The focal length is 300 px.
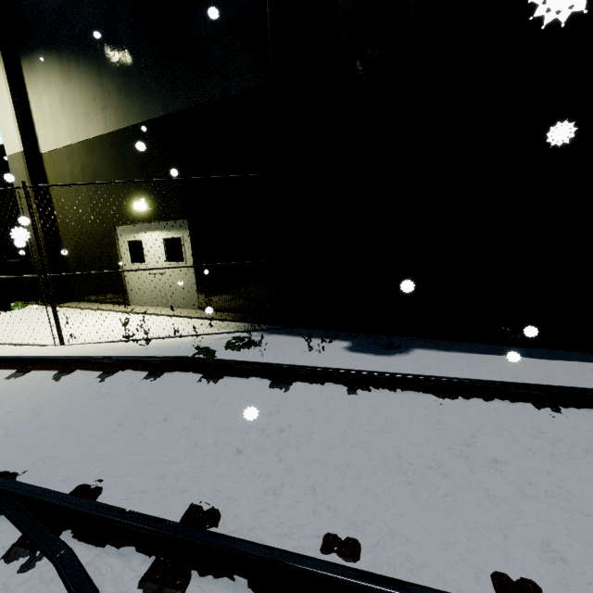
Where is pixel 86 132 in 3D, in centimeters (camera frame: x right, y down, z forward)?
(-612, -479, 864)

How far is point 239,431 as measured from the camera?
2705 millimetres

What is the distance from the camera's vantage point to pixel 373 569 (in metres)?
1.54

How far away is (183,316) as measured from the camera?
786 centimetres

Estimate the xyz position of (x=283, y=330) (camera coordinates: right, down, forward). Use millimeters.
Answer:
(-268, 724, 6352)

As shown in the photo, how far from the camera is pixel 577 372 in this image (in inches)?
139

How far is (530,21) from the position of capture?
430 cm

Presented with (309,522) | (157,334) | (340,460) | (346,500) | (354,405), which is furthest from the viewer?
(157,334)

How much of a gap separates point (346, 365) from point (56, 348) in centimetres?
533

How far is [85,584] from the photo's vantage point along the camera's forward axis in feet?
4.83

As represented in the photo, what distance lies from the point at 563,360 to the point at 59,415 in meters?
6.43

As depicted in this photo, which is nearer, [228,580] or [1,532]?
[228,580]

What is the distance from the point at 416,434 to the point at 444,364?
5.02 feet

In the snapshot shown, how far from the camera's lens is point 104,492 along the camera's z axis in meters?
2.08

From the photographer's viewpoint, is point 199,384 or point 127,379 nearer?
point 199,384

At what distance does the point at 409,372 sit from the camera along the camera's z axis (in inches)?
142

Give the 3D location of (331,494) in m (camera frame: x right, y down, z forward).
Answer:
(0.23, 1.34, 2.00)

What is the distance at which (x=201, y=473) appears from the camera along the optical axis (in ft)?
7.40

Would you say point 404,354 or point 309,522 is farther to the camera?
point 404,354

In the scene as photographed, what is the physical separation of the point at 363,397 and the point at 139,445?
7.08 ft

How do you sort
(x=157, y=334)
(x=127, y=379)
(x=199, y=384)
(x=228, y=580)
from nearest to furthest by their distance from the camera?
1. (x=228, y=580)
2. (x=199, y=384)
3. (x=127, y=379)
4. (x=157, y=334)

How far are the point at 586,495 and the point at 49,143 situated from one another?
1378 cm

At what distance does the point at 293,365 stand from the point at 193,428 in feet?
4.23
